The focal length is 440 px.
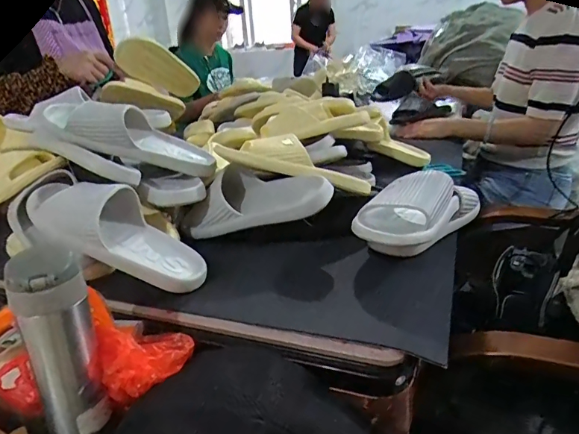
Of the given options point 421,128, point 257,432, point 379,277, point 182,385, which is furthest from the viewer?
point 421,128

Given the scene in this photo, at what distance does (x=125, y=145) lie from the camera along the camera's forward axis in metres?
0.673

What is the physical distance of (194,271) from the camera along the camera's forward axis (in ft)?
1.957

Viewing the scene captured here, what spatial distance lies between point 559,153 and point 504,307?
58.6cm

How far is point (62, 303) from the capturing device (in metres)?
0.421

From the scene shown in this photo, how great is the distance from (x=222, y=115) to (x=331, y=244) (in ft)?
3.238

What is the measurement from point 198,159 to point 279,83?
2.898ft

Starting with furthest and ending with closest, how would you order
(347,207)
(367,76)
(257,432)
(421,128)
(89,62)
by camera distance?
(367,76) > (421,128) > (89,62) > (347,207) > (257,432)

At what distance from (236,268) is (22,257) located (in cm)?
25.8

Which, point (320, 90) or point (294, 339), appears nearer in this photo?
point (294, 339)

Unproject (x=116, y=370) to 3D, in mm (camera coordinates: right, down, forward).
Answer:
(-175, 154, 444)

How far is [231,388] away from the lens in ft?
1.421

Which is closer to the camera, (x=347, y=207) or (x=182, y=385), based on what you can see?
(x=182, y=385)

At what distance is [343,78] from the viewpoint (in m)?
2.100

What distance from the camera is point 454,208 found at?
699 mm

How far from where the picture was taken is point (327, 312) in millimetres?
538

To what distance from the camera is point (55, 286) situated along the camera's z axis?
1.341 feet

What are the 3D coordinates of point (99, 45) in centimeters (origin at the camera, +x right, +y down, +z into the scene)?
(-55.6, -50.4, 129.3)

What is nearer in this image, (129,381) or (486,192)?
(129,381)

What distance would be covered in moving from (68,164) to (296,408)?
1.650 feet

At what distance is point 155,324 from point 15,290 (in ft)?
0.643

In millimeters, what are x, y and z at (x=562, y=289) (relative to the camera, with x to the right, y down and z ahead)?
(500, 133, 807)

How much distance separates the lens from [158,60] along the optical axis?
3.987 feet
